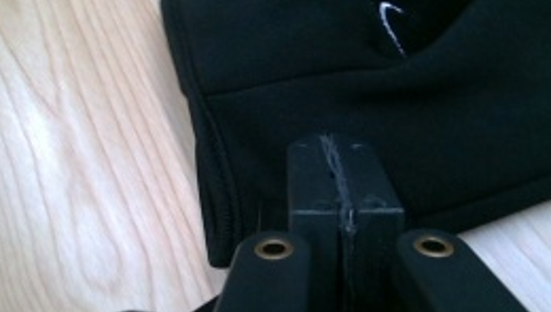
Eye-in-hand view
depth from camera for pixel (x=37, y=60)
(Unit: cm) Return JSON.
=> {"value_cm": 13.9}
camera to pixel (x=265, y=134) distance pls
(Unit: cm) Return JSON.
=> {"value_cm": 10.5}
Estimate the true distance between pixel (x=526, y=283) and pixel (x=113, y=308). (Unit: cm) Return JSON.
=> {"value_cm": 9.7}
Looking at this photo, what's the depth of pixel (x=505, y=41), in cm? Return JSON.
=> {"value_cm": 11.5}
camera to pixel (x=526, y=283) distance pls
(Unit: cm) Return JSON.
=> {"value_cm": 10.8}
